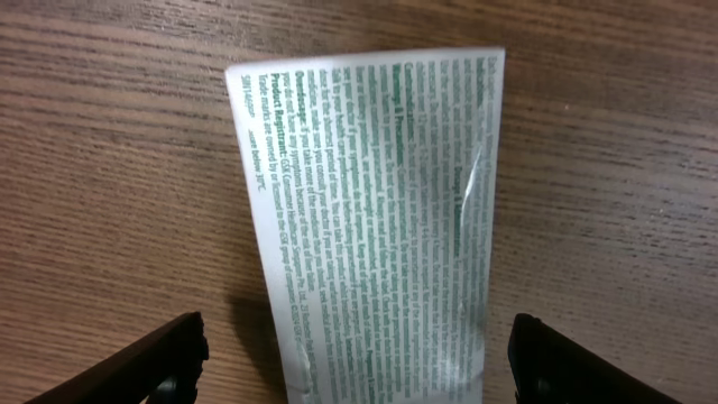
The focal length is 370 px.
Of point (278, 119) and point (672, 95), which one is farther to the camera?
point (672, 95)

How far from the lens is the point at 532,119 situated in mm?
96

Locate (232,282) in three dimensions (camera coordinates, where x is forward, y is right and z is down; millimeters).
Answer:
(110, -39, 24)

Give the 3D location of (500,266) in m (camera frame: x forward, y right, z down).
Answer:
(0.109, 0.042, 0.019)

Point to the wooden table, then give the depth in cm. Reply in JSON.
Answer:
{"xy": [113, 168], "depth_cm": 9.9}

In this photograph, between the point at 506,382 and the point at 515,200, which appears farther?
the point at 506,382

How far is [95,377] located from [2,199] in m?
0.07

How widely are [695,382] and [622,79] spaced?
0.356ft

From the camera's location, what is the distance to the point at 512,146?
0.10 meters

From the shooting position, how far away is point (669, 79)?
0.09m

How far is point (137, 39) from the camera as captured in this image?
89 millimetres

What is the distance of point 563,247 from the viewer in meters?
0.11

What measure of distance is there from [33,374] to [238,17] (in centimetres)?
13.4

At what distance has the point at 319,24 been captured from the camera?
8.8cm

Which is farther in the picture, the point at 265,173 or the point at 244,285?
the point at 244,285

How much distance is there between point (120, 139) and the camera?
0.318 ft

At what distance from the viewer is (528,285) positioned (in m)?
0.11

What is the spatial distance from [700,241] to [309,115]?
4.73 inches

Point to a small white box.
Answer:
(381,202)
